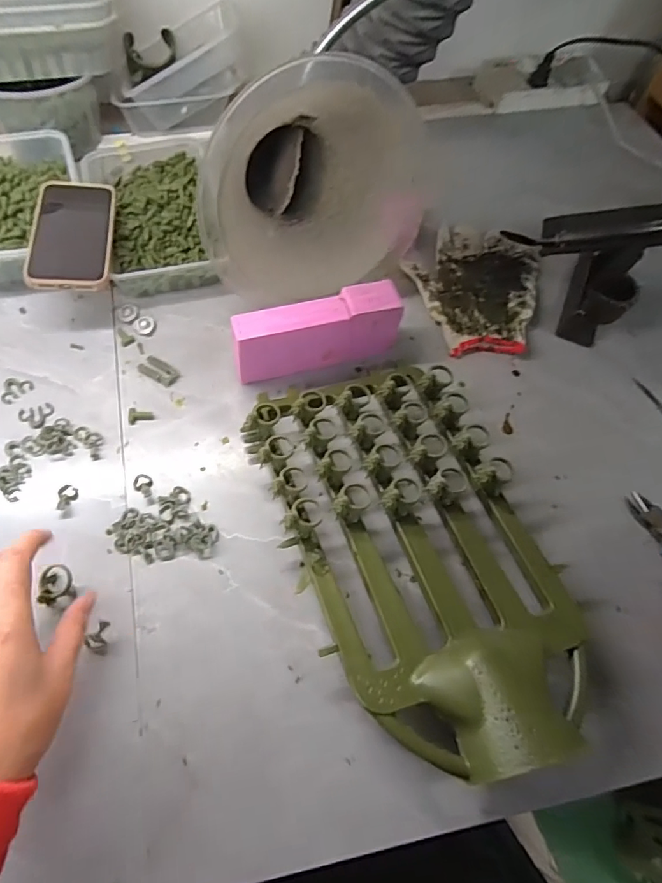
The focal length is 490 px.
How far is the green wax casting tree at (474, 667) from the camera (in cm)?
39.8
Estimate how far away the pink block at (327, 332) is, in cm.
48.9
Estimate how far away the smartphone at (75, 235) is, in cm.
51.1
